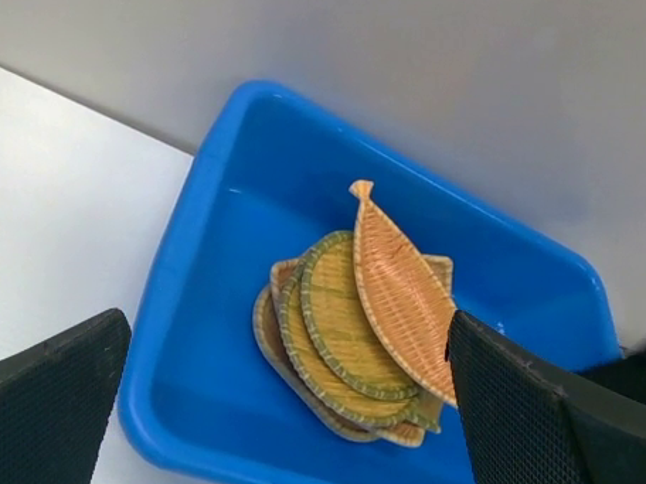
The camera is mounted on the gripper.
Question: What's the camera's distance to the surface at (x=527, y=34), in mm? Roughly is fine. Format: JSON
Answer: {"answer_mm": 489}

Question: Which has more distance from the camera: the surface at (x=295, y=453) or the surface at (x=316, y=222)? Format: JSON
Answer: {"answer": "surface at (x=316, y=222)"}

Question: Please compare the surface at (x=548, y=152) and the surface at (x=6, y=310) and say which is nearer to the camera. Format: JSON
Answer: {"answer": "surface at (x=6, y=310)"}

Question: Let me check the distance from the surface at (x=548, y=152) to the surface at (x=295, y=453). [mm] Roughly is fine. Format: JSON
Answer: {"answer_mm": 407}

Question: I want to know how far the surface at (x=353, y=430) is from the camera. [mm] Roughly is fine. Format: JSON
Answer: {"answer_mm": 547}

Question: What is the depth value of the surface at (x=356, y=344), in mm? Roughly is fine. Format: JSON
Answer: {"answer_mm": 547}

